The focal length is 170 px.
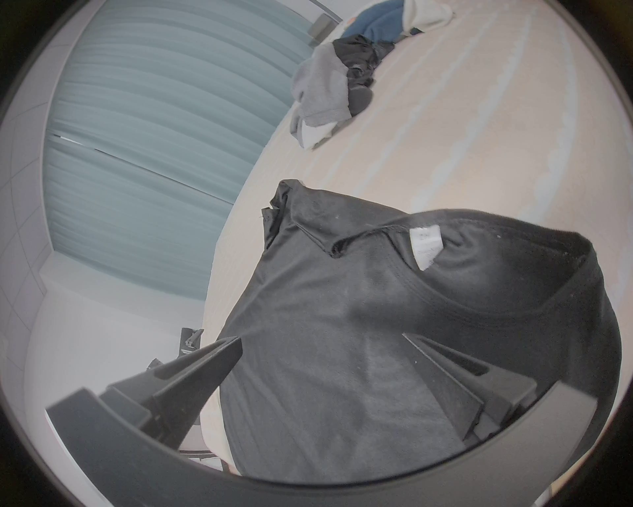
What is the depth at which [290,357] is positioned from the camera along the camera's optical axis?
19.3 centimetres

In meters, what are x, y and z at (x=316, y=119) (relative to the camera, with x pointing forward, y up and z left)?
(0.248, 0.230, 0.000)

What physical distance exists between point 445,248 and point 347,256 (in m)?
0.09

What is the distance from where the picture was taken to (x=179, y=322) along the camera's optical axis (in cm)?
189.9

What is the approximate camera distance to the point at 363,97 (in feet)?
0.71

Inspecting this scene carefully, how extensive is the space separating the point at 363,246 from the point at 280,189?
262 mm

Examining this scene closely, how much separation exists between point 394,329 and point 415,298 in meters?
0.03

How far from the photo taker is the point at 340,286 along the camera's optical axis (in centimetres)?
17.0

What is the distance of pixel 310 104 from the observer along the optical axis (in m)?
0.23

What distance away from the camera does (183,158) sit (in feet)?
3.62

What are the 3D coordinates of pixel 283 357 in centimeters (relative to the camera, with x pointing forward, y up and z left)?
(20.4, -13.9, 4.4)

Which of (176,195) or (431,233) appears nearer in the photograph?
(431,233)

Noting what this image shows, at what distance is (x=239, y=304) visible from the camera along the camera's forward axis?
0.38 meters

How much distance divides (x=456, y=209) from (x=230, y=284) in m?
0.59

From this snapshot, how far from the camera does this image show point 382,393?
0.334ft

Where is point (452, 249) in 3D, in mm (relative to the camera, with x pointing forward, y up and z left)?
(96, 3, -91)

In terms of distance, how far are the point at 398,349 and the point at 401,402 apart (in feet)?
0.13

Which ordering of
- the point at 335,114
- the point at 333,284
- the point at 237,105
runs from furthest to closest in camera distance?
the point at 237,105
the point at 335,114
the point at 333,284

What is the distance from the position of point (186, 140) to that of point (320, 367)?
171.9cm

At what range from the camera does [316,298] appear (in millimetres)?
191

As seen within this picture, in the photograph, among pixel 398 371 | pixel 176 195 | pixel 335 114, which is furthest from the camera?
pixel 176 195

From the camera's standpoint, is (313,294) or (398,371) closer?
(398,371)

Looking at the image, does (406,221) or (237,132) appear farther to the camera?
(237,132)
